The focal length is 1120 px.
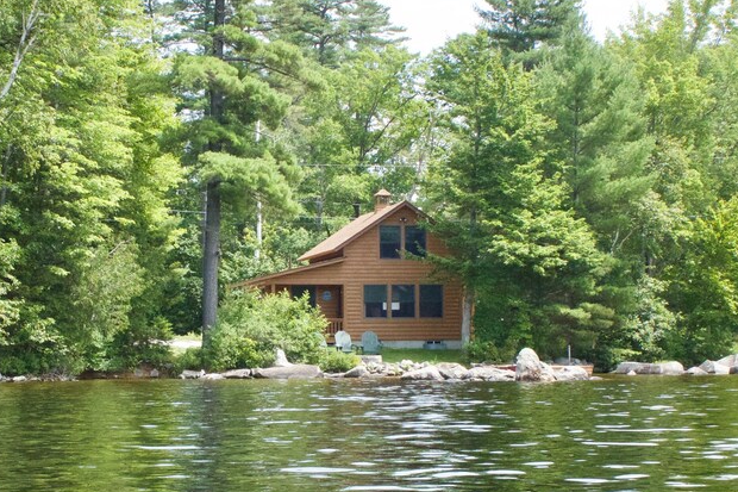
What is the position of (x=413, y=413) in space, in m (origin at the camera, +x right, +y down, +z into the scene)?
(0.75, 2.85, 19.13)

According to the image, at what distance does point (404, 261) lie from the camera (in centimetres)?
4756

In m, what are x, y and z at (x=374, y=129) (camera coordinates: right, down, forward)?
(0.22, -6.13, 60.19)

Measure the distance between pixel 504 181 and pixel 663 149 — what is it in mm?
8782

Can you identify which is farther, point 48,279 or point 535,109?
point 535,109

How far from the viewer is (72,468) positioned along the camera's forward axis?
1046 cm

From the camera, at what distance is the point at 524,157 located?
143ft

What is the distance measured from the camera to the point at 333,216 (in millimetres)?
59226

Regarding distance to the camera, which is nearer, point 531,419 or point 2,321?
point 531,419

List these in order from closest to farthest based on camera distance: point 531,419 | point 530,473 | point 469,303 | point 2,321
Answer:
point 530,473, point 531,419, point 2,321, point 469,303

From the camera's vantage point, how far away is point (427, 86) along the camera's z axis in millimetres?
53653

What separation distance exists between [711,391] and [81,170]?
20.5 m

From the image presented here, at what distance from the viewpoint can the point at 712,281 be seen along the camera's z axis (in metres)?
45.2

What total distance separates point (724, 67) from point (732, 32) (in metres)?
8.14

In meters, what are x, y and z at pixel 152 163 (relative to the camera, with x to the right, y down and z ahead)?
(-7.87, -3.01, 40.60)

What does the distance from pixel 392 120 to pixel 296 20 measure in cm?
1313

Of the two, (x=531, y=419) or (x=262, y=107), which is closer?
(x=531, y=419)

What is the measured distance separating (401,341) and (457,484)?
37647 millimetres

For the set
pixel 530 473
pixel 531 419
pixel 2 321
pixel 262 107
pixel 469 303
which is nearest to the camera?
pixel 530 473

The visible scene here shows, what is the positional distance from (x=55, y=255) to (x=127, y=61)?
32.0 feet

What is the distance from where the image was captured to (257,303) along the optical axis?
40.3 meters

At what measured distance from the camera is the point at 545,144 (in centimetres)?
4495

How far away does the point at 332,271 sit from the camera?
47284 millimetres
